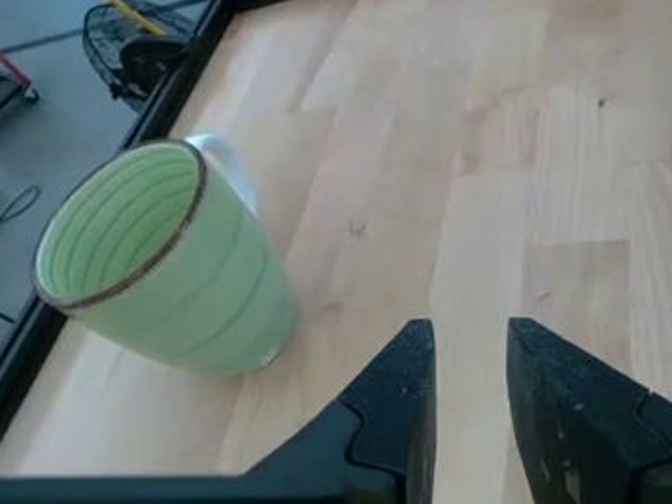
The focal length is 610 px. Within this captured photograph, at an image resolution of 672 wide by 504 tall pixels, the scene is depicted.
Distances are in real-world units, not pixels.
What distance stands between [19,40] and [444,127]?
391.3 centimetres

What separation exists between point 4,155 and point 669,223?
3024 millimetres

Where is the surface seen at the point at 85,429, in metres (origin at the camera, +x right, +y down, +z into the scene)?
(-0.136, 0.097, 0.356)

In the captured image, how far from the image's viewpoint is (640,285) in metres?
0.251

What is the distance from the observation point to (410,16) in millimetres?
452

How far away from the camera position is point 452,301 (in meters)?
0.293

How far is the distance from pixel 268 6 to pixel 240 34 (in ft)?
0.129

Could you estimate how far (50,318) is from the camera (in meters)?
0.417

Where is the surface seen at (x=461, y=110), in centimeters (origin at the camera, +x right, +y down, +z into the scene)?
(7.7, -8.7, 36.6)

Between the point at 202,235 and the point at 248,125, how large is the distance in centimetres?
23.0

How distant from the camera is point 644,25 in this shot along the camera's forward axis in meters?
0.336

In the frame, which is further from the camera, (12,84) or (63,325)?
(12,84)

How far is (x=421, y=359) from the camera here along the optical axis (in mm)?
87

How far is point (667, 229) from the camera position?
0.851ft

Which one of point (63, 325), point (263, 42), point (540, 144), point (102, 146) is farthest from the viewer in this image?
point (102, 146)

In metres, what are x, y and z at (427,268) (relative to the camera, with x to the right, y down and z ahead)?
(0.047, 0.009, 0.310)

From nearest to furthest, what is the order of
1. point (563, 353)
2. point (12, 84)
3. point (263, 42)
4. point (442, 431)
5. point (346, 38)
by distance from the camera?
point (563, 353), point (442, 431), point (346, 38), point (263, 42), point (12, 84)

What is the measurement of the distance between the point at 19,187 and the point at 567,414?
280.9cm

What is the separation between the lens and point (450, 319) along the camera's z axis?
287 millimetres

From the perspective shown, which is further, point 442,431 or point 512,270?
point 512,270

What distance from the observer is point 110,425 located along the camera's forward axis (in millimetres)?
349

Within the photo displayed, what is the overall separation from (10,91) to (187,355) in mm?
3189

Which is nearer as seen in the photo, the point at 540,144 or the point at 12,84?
the point at 540,144
